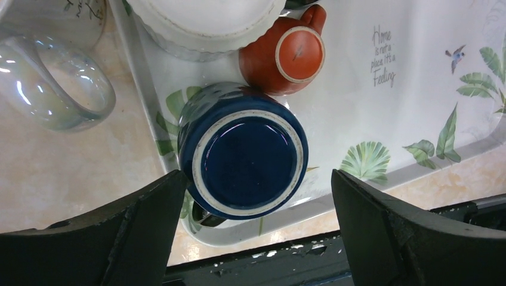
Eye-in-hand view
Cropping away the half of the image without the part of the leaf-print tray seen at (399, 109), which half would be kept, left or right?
right

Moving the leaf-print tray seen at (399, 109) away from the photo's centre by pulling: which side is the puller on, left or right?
right

